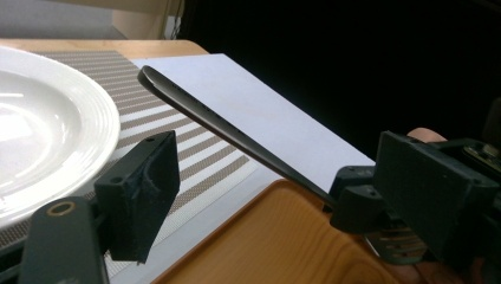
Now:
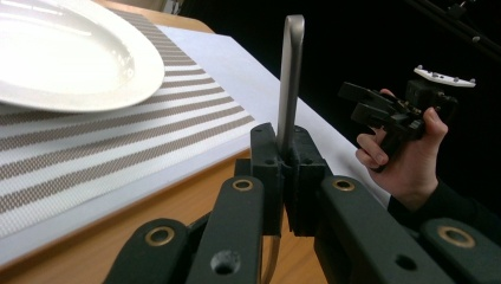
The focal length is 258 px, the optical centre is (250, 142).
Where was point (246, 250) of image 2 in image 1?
on the gripper
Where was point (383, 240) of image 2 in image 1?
on the gripper
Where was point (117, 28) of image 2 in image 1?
[64, 82]
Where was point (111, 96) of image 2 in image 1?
[28, 191]
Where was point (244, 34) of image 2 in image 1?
[247, 43]
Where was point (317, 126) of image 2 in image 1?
[332, 147]
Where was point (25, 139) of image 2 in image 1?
out of view
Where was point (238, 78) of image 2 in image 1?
[231, 106]
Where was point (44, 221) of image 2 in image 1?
out of view
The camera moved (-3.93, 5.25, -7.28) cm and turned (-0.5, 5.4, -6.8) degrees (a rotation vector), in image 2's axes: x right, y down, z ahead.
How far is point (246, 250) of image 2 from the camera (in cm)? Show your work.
In image 1: it moves with the camera, so can't triangulate
Estimated depth ≈ 5.1 cm
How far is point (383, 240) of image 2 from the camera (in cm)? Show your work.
In image 1: it moves with the camera, so can't triangulate
Estimated depth ≈ 5.3 cm
